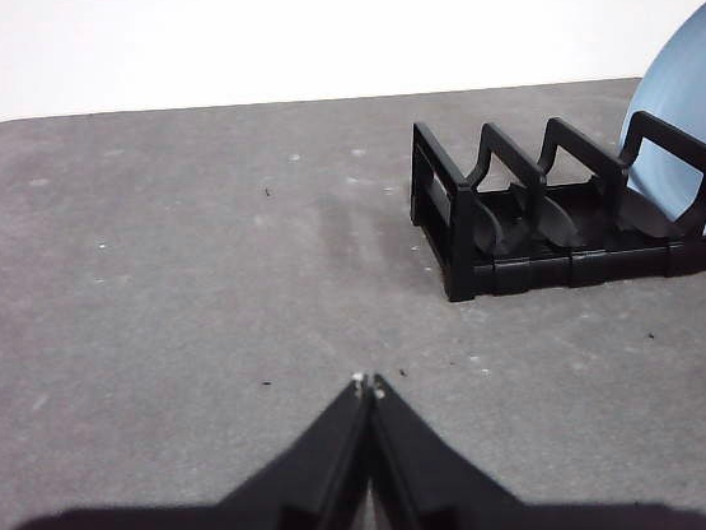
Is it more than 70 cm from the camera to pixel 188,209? No.
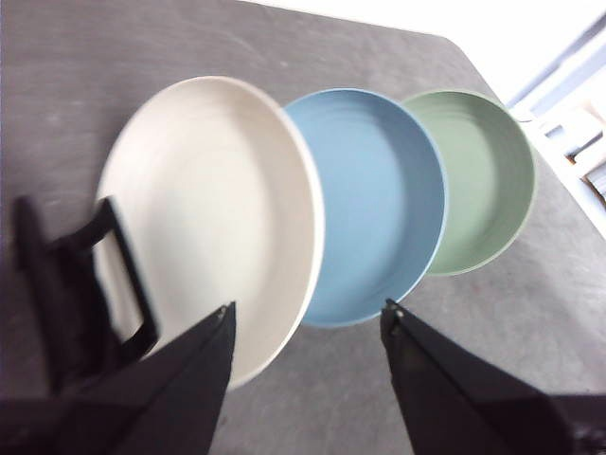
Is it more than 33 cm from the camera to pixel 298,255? No.
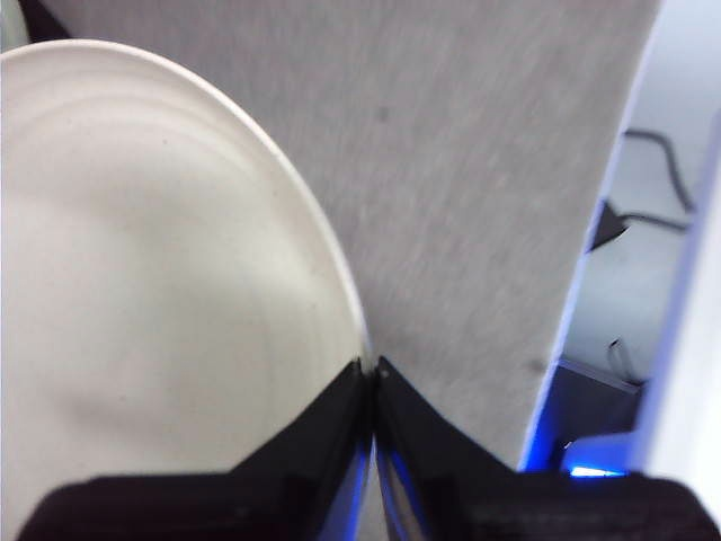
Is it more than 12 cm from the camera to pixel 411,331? Yes.
